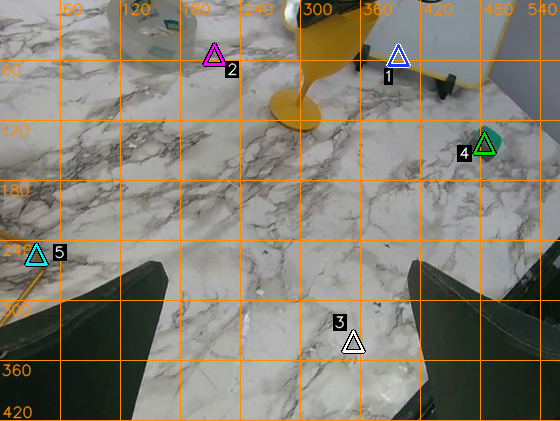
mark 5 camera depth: 14.1 inches
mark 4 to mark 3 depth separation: 7.7 inches
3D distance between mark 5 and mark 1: 22.4 inches
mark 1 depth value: 25.6 inches
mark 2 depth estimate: 23.5 inches
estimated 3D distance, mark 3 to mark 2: 17.1 inches
